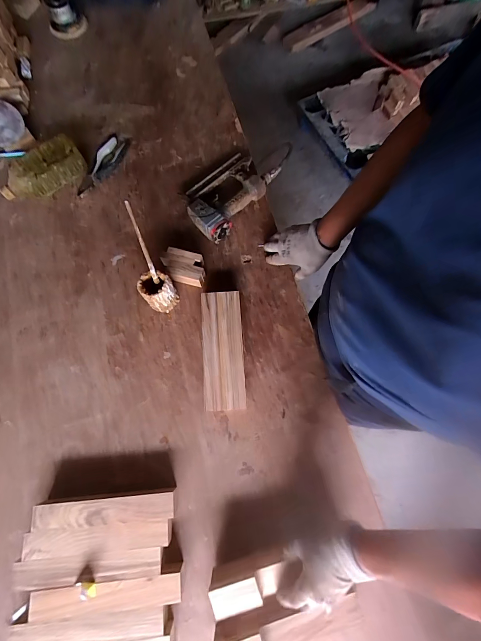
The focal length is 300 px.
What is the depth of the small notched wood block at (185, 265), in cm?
71.0
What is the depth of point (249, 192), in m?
0.73
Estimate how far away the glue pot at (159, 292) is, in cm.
66.7
